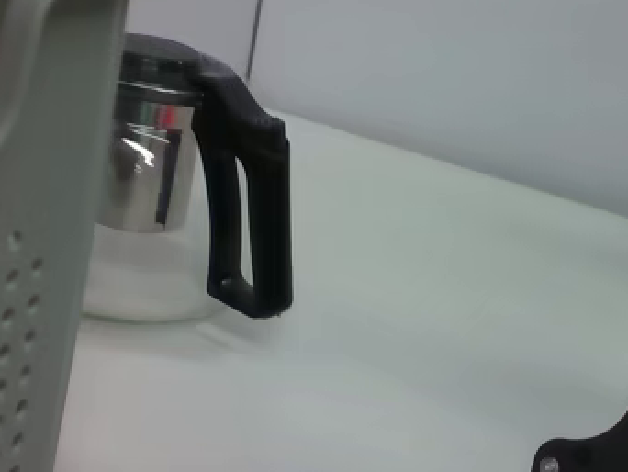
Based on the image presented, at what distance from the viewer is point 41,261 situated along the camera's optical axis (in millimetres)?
285

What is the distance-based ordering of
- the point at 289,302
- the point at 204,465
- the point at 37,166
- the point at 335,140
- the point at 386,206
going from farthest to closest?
the point at 335,140 > the point at 386,206 > the point at 289,302 > the point at 204,465 > the point at 37,166

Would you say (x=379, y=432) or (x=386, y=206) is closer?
(x=379, y=432)

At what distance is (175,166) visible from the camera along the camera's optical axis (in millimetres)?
520

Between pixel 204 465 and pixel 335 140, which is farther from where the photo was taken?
pixel 335 140

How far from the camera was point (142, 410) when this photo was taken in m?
0.463

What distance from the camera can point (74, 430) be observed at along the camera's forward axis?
442 mm

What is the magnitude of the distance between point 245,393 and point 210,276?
0.062m

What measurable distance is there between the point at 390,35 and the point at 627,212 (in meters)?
0.236

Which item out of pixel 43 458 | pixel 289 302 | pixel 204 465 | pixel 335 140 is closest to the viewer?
pixel 43 458

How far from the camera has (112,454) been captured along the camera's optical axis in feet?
1.409

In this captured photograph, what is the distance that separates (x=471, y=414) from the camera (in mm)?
509

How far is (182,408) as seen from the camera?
0.470 m

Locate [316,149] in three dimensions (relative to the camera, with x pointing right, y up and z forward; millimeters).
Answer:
(2, 66, 858)

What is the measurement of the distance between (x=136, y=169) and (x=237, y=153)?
0.169 feet

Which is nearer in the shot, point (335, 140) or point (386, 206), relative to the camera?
point (386, 206)

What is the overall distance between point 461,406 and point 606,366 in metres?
0.114

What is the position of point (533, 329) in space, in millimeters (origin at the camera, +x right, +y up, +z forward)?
(121, -52, 613)

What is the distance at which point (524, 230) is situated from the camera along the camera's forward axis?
76.9cm

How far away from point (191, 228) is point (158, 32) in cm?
29.8

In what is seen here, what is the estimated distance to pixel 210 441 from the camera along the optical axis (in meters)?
0.449

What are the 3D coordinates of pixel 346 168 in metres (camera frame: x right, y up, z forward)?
(0.024, 0.051, 0.831)

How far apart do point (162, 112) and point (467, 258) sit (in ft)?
0.880
